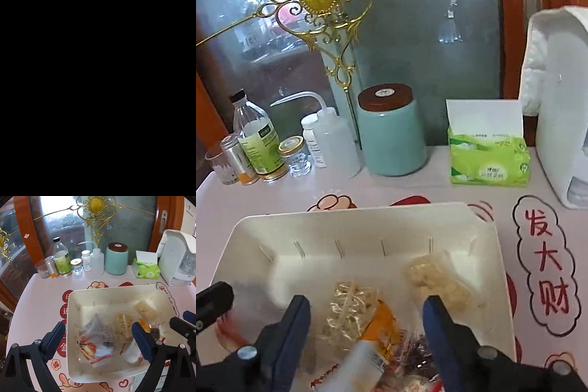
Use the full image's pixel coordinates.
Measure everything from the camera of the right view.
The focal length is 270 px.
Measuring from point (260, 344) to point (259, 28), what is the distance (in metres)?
0.516

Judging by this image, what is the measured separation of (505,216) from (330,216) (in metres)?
0.248

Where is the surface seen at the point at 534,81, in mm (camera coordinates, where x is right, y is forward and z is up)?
(229, 354, 188)

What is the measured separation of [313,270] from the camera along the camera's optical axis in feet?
1.118

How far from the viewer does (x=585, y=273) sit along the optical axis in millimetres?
281

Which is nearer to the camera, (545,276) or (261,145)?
(545,276)

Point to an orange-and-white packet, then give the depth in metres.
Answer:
[365,361], 0.202 metres

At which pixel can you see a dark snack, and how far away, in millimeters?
[419,361], 218 millimeters

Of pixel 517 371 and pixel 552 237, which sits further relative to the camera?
pixel 552 237

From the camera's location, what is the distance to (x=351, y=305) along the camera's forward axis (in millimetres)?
269

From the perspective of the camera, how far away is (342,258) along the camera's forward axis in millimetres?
348

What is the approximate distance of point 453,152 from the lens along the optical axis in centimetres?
39.3

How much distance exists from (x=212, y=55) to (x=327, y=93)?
273mm

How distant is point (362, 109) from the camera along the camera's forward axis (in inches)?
15.61

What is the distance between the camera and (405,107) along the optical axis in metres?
0.383

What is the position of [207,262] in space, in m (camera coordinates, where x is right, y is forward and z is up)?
(-0.325, 0.377, -0.109)

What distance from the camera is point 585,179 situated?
0.298m

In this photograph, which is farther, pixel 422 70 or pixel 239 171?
pixel 239 171

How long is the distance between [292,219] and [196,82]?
1.400 ft
